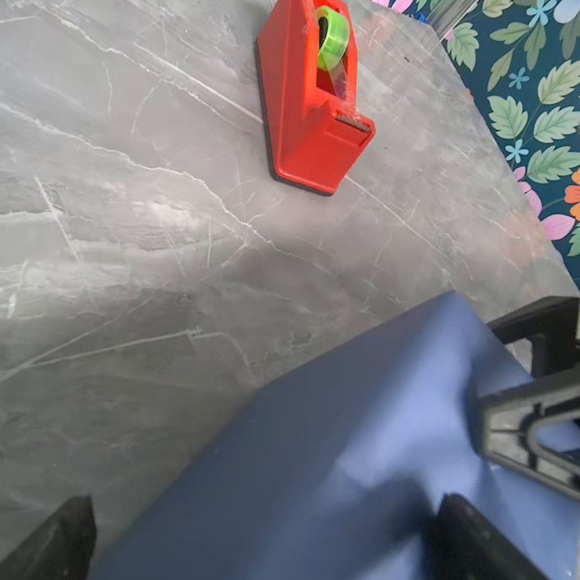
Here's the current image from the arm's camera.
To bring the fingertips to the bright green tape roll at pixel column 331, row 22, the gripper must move 2 inches to the right, 5 inches up and 12 inches forward.
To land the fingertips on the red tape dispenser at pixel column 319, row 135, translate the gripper 2 inches to the right, 2 inches up and 9 inches forward.
